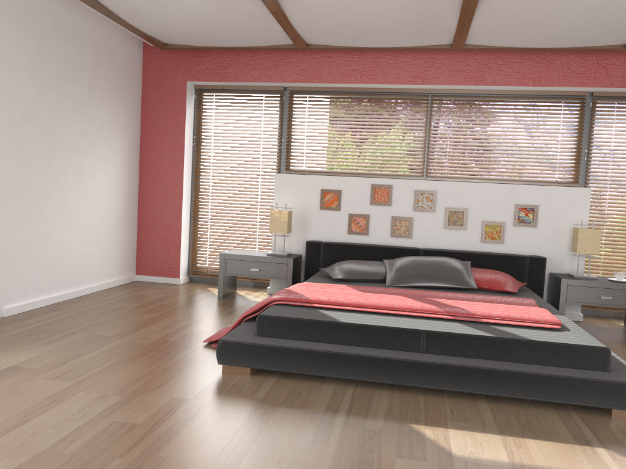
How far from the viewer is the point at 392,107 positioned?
17.6 ft

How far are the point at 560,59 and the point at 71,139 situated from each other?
435cm

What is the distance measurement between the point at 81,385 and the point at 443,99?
4.11 metres

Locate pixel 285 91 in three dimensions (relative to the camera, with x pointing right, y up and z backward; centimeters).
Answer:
(-28, 147, -558)

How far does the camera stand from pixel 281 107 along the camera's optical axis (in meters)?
5.56

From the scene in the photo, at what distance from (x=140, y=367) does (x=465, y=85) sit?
12.5 feet

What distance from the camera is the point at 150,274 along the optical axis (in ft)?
18.8

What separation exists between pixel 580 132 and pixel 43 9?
186 inches

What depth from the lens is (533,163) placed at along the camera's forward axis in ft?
17.1

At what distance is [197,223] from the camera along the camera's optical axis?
5814mm

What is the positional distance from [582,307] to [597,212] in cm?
90

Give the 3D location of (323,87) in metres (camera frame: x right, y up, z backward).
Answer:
(0.11, 1.48, -5.45)

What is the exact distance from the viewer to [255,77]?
542 cm

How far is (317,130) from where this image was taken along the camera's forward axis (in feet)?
18.3

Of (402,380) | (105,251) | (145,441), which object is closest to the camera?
(145,441)

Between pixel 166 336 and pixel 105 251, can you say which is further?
pixel 105 251

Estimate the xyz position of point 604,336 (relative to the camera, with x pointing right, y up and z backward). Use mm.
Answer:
(2339, -815, -4343)

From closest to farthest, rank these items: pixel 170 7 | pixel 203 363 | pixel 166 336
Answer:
pixel 203 363 < pixel 166 336 < pixel 170 7

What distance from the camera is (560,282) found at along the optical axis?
4516 mm

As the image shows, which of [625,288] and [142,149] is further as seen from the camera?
[142,149]

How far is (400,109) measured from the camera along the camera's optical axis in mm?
5369

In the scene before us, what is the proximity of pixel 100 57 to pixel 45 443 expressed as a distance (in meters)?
3.82
